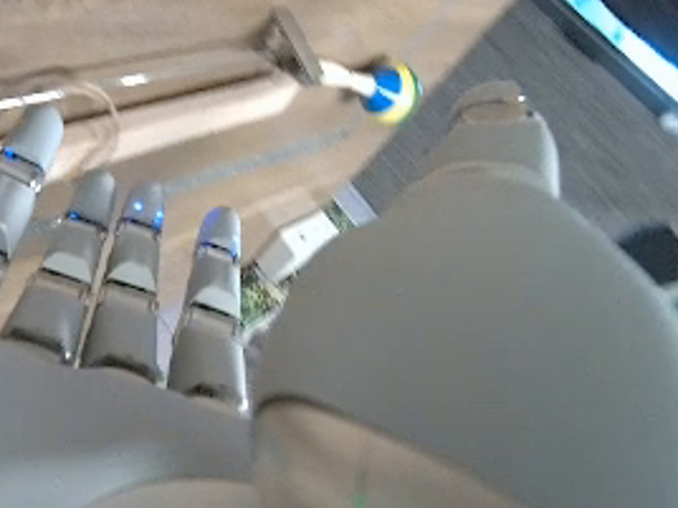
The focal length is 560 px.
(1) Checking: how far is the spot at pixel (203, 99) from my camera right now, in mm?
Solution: Roughly 370 mm.
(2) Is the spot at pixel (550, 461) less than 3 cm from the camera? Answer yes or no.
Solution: No
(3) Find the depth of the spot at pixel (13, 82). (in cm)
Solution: It's 23.0 cm away.
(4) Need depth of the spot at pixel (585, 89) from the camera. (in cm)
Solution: That's 234.2 cm.
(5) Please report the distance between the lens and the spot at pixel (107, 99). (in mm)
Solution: 297 mm, roughly.
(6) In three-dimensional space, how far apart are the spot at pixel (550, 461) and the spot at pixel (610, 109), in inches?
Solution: About 98.5 in apart.
